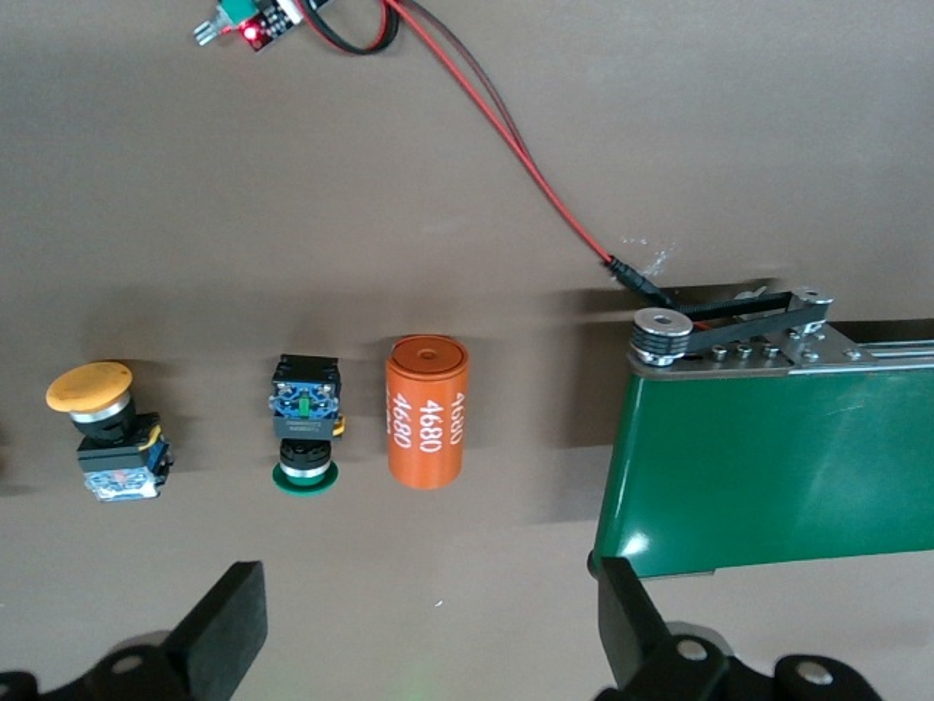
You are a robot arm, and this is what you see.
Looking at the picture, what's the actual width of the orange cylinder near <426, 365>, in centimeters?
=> 4.3
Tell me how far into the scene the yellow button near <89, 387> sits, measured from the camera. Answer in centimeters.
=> 29.1
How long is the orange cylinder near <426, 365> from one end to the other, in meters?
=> 0.088
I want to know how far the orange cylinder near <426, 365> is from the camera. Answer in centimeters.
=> 30.0
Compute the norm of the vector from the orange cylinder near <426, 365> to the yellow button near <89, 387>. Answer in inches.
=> 6.9
